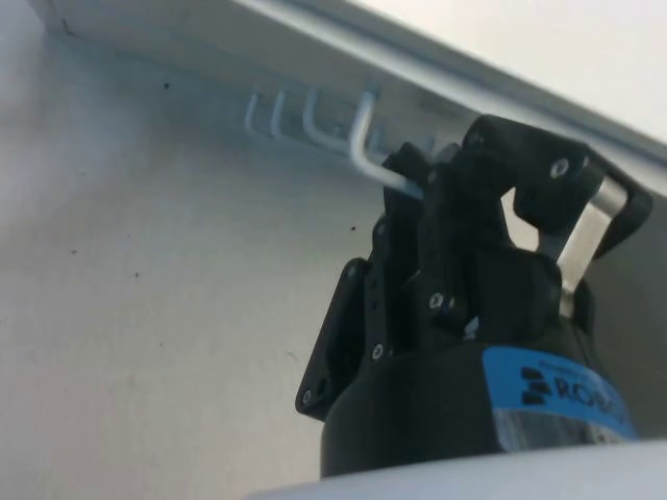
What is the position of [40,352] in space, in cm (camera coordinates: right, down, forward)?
(-22.3, 6.9, 48.4)

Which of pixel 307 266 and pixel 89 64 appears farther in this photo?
pixel 307 266

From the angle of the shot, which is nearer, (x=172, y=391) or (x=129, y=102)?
(x=129, y=102)

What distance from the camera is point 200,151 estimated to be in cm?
49.2

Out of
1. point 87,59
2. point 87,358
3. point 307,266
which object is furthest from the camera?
point 307,266

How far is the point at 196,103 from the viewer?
484mm

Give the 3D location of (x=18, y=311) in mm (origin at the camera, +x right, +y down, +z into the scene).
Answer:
(-235, 37, 473)

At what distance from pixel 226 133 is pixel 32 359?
0.741ft

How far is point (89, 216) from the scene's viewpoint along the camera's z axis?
47.6 cm

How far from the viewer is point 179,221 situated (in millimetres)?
497

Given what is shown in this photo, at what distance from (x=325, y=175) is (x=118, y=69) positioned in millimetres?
176

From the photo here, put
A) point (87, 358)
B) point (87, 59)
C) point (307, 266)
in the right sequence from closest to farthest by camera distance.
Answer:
point (87, 59)
point (87, 358)
point (307, 266)

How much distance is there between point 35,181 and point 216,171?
0.422 ft

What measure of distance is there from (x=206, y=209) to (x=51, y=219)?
0.11m

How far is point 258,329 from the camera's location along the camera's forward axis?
1.750 ft

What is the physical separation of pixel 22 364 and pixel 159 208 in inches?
6.10

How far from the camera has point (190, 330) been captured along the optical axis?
0.52 meters

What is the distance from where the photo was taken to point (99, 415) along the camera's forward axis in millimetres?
506

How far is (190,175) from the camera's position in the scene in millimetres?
493

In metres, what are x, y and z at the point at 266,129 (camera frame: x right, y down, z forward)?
(-0.055, -0.104, 0.501)

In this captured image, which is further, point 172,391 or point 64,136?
point 172,391

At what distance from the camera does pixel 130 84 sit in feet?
1.54

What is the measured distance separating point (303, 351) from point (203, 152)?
0.19 metres
